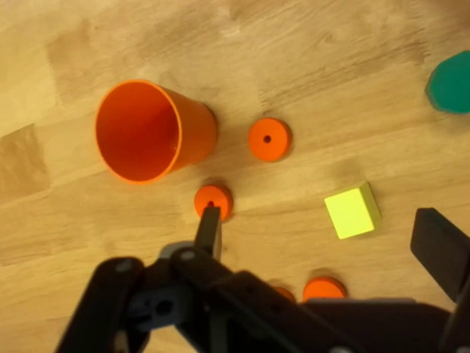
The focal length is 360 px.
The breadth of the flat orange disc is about 3.8 cm.
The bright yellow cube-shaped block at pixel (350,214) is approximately 3.9 cm in width.
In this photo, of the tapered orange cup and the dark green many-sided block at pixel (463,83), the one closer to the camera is the dark green many-sided block.
